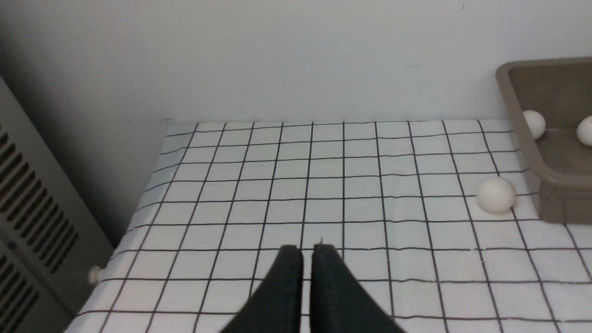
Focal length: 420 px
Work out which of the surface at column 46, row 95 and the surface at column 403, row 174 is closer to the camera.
The surface at column 403, row 174.

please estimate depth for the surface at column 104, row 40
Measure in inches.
About 24.2 in.

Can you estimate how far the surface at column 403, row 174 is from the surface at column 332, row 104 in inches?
About 6.5 in.

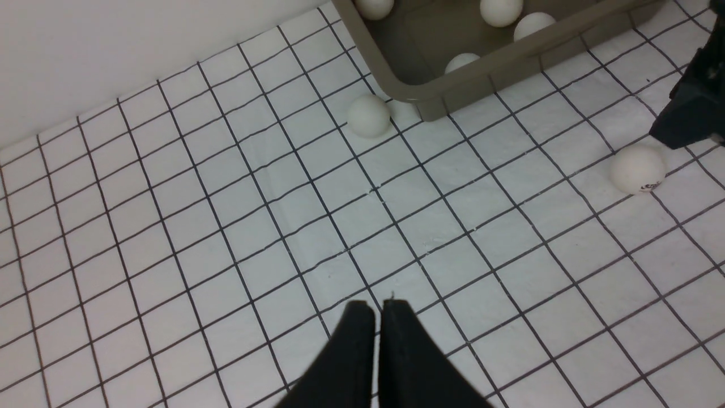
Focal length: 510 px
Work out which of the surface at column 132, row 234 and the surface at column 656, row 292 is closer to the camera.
The surface at column 656, row 292.

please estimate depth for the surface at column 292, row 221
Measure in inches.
About 18.2 in.

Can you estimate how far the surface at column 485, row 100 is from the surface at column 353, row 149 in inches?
About 5.2 in.

